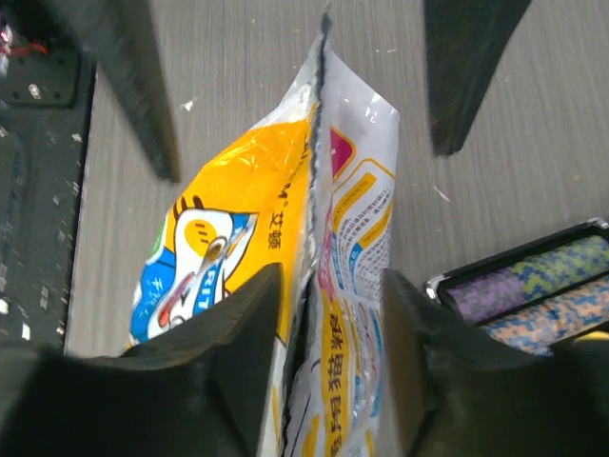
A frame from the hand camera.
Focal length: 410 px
Q1. Which lies at the greater depth: the spot at pixel (x=351, y=260) or the spot at pixel (x=344, y=384)? Tell me briefly.
A1. Probably the spot at pixel (x=351, y=260).

Q2. I'd like the distance from the camera to the spot at pixel (x=559, y=282). Measure in inches. Tell me briefly.
A2. 14.8 in or so.

Q3. How far away does the spot at pixel (x=218, y=117) sit from the point where this was shot? Measure in inches. Tell me briefly.
A3. Around 18.0 in.

Q4. Which of the spot at pixel (x=20, y=281) and the spot at pixel (x=276, y=80) is at the front, depth-wise? Tell me briefly.
A4. The closer one is the spot at pixel (x=20, y=281).

